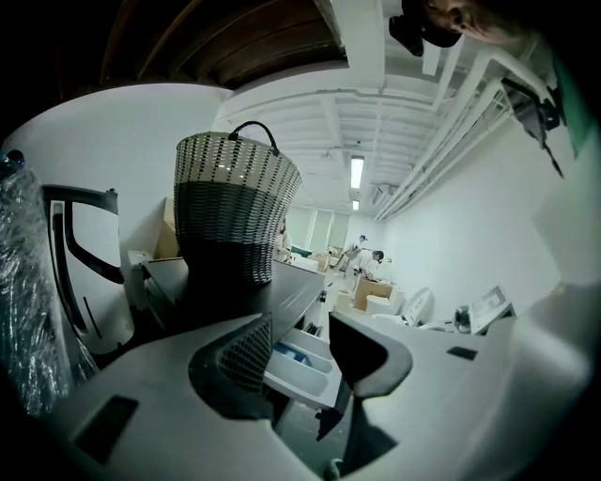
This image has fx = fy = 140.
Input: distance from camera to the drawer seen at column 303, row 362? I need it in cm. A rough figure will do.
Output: Somewhere near 25 centimetres.
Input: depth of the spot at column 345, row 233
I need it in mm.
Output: It's roughly 4553 millimetres from the lens.
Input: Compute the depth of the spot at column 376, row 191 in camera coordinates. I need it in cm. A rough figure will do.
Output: Looks like 327 centimetres.
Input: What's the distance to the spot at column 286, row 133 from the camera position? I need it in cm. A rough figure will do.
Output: It's about 203 centimetres away.
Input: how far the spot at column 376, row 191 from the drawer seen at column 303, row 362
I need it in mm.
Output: It comes to 3913 millimetres.
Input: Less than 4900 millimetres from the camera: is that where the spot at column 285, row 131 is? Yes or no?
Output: Yes
